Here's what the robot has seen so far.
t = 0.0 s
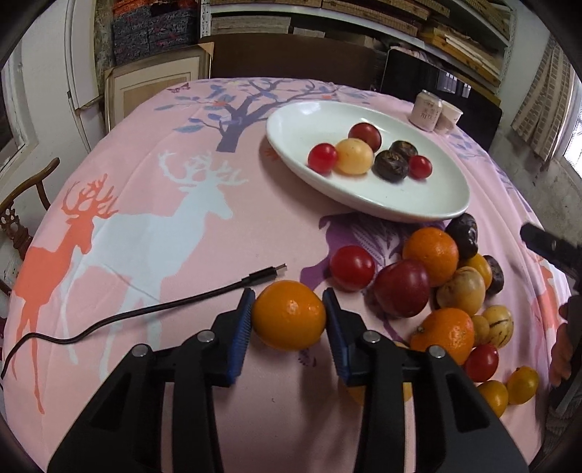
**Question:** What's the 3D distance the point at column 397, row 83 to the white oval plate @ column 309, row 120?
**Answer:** about 110 inches

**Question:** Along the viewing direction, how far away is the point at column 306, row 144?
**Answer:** about 10 inches

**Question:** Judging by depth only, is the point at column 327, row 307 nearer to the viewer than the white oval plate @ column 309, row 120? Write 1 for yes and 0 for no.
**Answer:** 1

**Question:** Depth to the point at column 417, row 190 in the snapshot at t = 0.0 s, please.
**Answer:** about 9 inches

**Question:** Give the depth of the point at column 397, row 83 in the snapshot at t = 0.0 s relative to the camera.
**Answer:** about 79 inches

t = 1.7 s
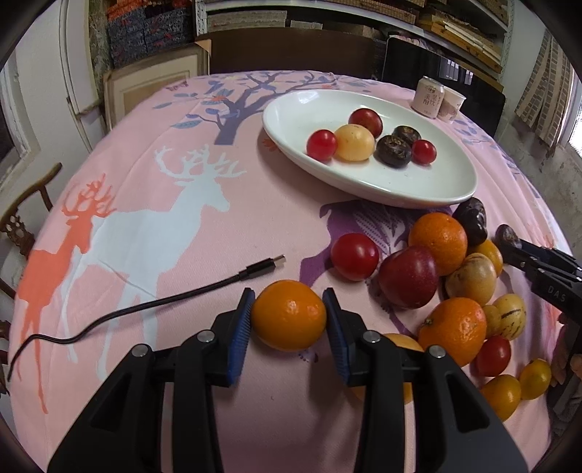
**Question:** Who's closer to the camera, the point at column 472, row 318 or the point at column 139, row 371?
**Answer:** the point at column 139, row 371

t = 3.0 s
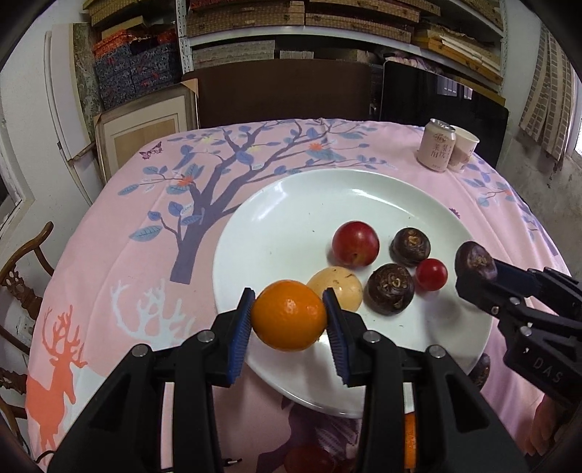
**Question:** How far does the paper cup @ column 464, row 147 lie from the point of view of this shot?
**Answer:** about 12 inches

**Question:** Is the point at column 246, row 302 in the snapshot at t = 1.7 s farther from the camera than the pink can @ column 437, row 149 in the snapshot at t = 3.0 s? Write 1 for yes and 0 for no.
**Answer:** 0

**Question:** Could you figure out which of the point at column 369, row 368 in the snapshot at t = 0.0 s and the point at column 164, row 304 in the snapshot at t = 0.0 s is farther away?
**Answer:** the point at column 164, row 304 in the snapshot at t = 0.0 s

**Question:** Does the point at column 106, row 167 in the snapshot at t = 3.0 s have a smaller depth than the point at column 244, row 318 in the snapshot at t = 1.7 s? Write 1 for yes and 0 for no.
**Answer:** 0

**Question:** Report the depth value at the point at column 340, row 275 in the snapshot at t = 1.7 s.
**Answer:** about 6 inches

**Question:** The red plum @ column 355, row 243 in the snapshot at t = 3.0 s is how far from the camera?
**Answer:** about 7 inches

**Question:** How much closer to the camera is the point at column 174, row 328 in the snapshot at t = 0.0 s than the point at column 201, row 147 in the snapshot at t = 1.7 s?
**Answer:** 4 inches

